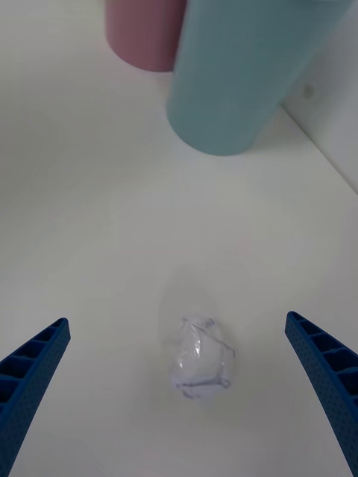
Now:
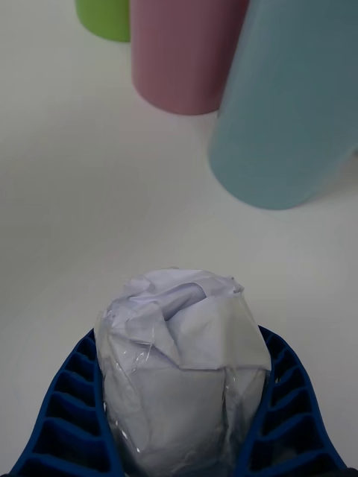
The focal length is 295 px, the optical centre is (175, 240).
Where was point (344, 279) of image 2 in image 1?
[262, 212]
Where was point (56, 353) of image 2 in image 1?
[31, 247]
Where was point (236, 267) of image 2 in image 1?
[177, 197]
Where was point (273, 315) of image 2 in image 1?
[202, 233]
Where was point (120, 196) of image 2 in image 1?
[88, 135]
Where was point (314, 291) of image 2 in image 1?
[236, 218]
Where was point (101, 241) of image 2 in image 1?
[71, 169]
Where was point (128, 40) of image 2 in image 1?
[102, 1]
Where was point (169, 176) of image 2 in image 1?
[130, 123]
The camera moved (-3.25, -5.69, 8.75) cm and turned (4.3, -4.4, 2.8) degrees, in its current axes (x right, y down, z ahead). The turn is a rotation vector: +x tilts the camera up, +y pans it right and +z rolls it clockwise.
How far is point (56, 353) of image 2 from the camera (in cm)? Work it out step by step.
Same point in image 1: (31, 247)
Lens distortion: small
Corrected for the turn = (31, 247) rotated by (-4.3, 4.4, -2.8) degrees = (58, 275)
Disparity in y = 275 - 353 = -78 px
Pixels from centre = 275 - 240 = 35 px
Depth = (focal length × move down - pixels from centre × move ahead) / disparity = (295 × (-5.69) - 35 × 8.75) / (-78) = (-1678.55 - 306.25) / (-78) = -1984.8 / (-78) = 25.4 cm
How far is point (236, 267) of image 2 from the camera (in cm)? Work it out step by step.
Same point in image 1: (177, 197)
Lens distortion: small
Corrected for the turn = (177, 197) rotated by (-4.3, 4.4, -2.8) degrees = (198, 219)
Disparity in y = 219 - 267 = -48 px
Pixels from centre = 219 - 240 = -21 px
Depth = (focal length × move down - pixels from centre × move ahead) / disparity = (295 × (-5.69) - (-21) × 8.75) / (-48) = (-1678.55 - (-183.75)) / (-48) = -1494.8 / (-48) = 31.1 cm
